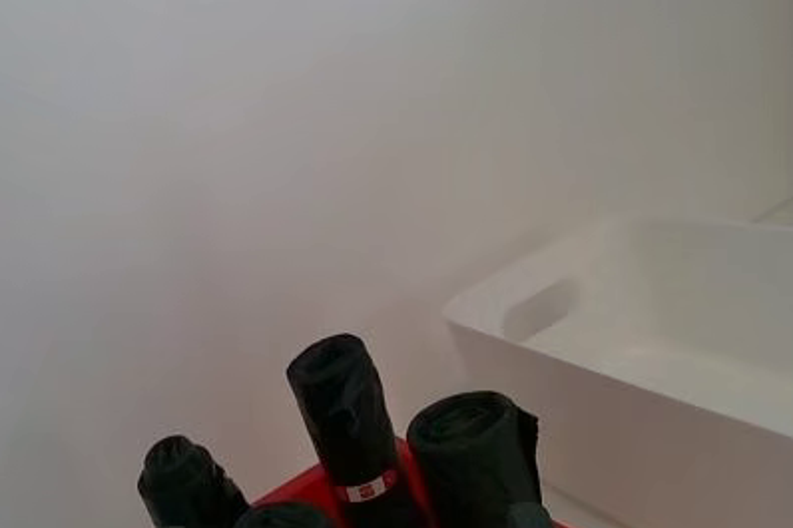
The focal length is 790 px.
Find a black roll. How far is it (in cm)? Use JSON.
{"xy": [337, 385], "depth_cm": 39.2}
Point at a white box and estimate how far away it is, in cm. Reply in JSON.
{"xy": [736, 383], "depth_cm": 54.7}
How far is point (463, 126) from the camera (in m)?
0.616
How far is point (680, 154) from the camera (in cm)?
75.1
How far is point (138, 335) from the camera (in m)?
0.513
